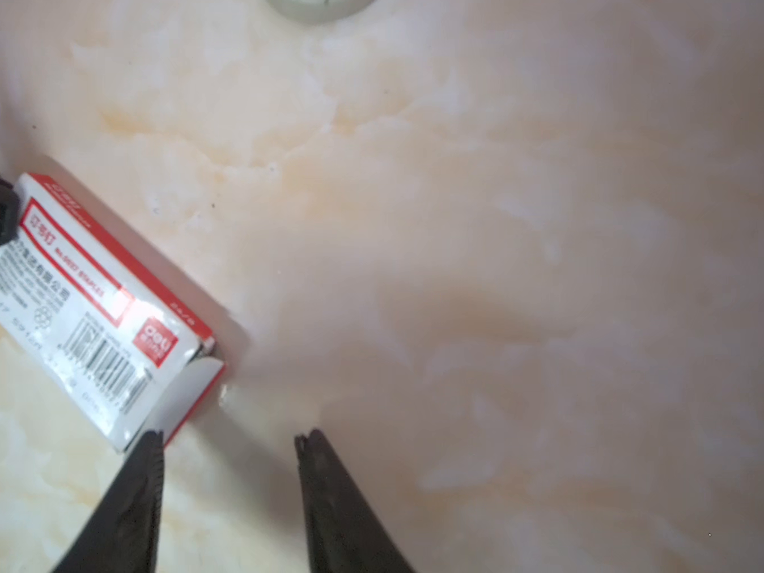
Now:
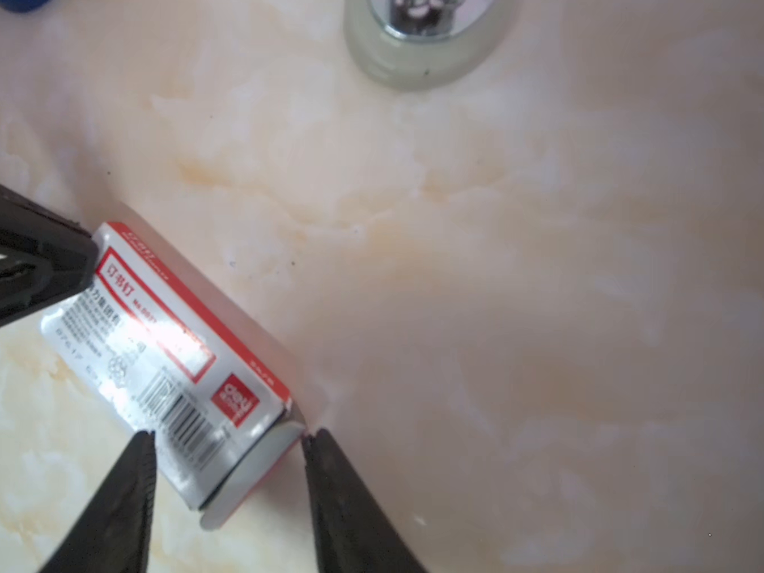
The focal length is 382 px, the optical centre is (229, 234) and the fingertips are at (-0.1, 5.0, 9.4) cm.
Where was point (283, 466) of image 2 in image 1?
[206, 401]
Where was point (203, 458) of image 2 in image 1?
[128, 401]
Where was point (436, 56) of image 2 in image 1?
out of view
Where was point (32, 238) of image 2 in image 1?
out of view
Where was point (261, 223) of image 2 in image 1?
[181, 167]
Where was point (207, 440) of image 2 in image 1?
[131, 383]
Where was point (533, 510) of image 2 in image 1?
[448, 433]
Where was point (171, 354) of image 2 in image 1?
[93, 300]
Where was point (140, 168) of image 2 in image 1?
[64, 120]
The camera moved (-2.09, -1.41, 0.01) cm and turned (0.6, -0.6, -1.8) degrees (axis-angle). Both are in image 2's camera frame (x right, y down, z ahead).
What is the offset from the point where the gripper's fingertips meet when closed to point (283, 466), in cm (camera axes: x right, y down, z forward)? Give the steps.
Same point in image 1: (206, 401)
Lens distortion: small
Corrected for the turn = (206, 401) rotated by (-0.6, 0.6, 1.8) degrees = (205, 405)
Disparity in x = 205 - 283 = -78 px
Pixels from centre = 205 - 229 = -24 px
Depth = (focal length * move right - pixels from centre * move ahead) / disparity = (382 * (-2.09) - (-24) * 0.01) / (-78) = (-798.38 - (-0.24)) / (-78) = -798.14 / (-78) = 10.2 cm
Right of the camera ~ 1.4 cm
Down from the camera ~ 5.8 cm
Offset = (right, down, depth) - fingertips = (1.4, 5.8, 10.2) - (-0.1, 5.0, 9.4) = (1.5, 0.8, 0.8) cm
Between the fingers? maybe
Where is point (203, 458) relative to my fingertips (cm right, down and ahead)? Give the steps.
Same point in image 1: (128, 401)
Lens distortion: small
Corrected for the turn = (128, 401) rotated by (-0.6, 0.6, 1.8) degrees = (127, 402)
Disparity in x = 127 - 203 = -76 px
Pixels from centre = 127 - 229 = -102 px
Depth = (focal length * move right - pixels from centre * move ahead) / disparity = (382 * (-2.09) - (-102) * 0.01) / (-76) = (-798.38 - (-1.02)) / (-76) = -797.36 / (-76) = 10.5 cm
Right of the camera ~ -0.7 cm
Down from the camera ~ 5.8 cm
Offset = (right, down, depth) - fingertips = (-0.7, 5.8, 10.5) - (-0.1, 5.0, 9.4) = (-0.6, 0.8, 1.1) cm
Between the fingers? maybe
